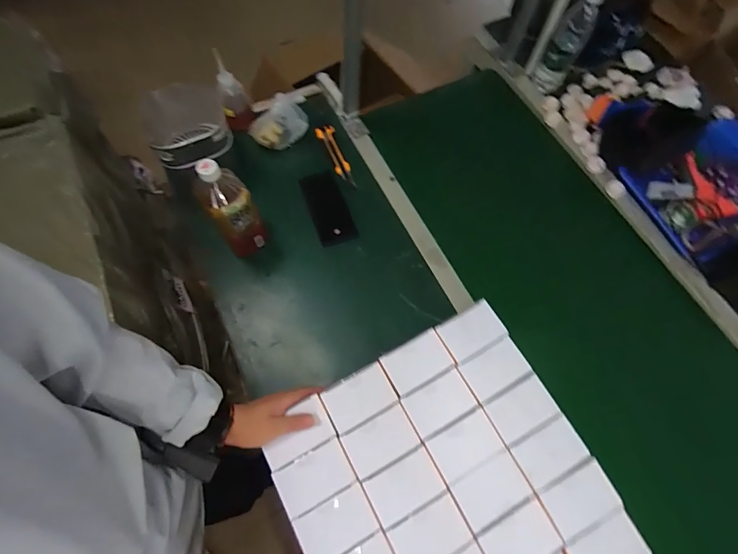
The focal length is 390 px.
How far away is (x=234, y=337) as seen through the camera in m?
0.706

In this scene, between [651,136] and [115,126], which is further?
[115,126]

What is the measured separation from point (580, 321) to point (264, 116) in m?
0.982

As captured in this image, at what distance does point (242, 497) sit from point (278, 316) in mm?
725

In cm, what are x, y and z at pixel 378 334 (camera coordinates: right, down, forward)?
(1.8, 10.6, 71.4)

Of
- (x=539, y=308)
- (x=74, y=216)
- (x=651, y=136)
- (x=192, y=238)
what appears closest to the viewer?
(x=74, y=216)

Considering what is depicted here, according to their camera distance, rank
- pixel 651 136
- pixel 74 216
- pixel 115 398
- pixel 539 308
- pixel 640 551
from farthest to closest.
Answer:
pixel 539 308 → pixel 651 136 → pixel 74 216 → pixel 640 551 → pixel 115 398

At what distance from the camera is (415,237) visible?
2.593 ft

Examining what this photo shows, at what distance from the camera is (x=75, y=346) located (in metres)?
0.357

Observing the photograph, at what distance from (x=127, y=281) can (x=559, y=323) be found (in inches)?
42.24

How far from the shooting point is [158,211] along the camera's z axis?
122.1 centimetres

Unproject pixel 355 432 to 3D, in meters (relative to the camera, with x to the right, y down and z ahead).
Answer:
(-0.019, 0.218, 0.546)

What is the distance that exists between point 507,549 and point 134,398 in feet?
1.600

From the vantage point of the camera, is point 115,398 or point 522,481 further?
point 522,481

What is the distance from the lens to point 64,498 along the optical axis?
293 mm

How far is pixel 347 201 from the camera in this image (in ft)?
2.688

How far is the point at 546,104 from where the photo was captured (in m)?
0.960

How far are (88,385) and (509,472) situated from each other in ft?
1.712

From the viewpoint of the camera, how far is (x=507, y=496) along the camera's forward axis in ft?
1.699

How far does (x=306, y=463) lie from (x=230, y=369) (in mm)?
653

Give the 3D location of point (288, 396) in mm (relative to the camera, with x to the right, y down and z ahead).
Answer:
(-116, 172, 562)

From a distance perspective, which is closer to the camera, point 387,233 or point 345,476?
point 345,476

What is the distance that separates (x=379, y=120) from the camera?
3.420ft
